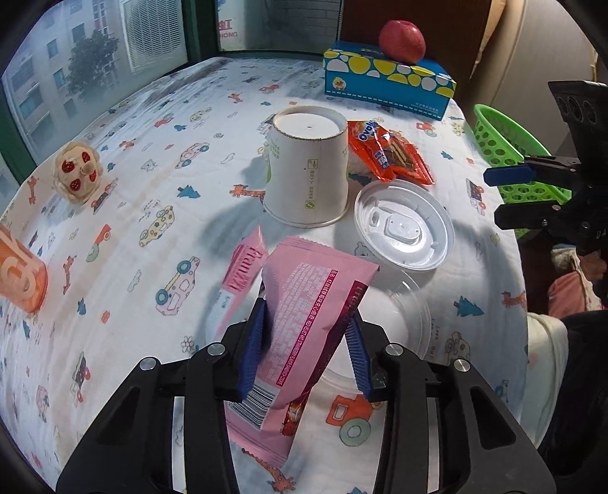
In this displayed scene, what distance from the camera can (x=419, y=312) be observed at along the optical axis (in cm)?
16.0

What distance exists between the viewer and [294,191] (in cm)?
16.9

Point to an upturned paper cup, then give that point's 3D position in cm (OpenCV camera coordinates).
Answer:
[308,171], at (0.2, -5.0, 15.3)

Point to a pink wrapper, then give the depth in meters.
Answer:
(304, 312), 0.103 meters

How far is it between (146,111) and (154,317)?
1.471ft

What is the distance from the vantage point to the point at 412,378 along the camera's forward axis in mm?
60

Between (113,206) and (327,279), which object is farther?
(113,206)

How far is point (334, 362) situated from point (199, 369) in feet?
0.335

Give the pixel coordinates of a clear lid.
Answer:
[395, 323]

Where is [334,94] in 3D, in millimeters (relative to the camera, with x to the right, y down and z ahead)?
(50, -266, 348)

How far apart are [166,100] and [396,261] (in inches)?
20.76

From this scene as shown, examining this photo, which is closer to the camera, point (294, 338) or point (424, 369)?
point (424, 369)

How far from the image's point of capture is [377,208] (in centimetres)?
20.7

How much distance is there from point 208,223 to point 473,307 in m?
0.246

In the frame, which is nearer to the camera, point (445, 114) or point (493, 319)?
point (493, 319)

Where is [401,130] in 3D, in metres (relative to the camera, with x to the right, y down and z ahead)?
(0.141, -0.171, 0.297)

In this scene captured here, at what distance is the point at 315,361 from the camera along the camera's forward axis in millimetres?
95

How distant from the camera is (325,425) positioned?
0.118 m

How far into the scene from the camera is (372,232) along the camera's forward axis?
0.194 metres

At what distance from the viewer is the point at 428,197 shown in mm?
204
